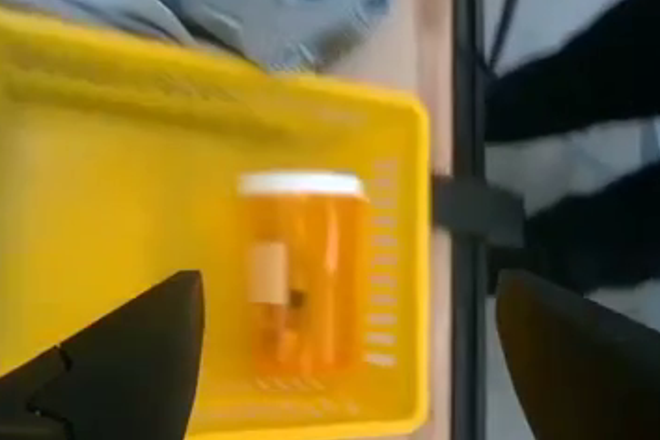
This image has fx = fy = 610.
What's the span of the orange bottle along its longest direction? 7.5cm
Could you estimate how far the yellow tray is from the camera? 20.5cm
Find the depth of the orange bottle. 21.1cm
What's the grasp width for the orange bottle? 4.2cm
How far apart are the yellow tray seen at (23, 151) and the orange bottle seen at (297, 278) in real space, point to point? 10.3cm
